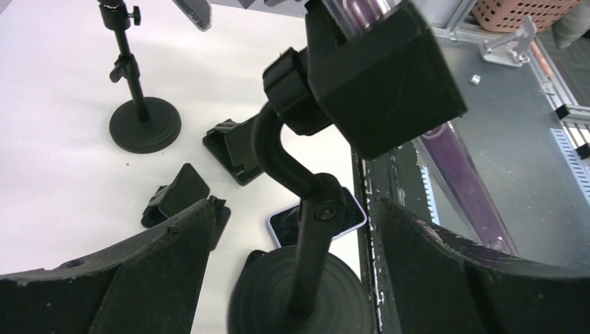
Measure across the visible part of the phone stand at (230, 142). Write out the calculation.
Actual span: about 10.2 cm
Edges: (228, 120), (235, 180)
Span in pixels = sqrt((235 - 228)^2 + (180 - 120)^2) = 60 px
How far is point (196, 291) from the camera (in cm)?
12.3
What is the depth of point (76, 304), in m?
0.06
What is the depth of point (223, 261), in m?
0.43
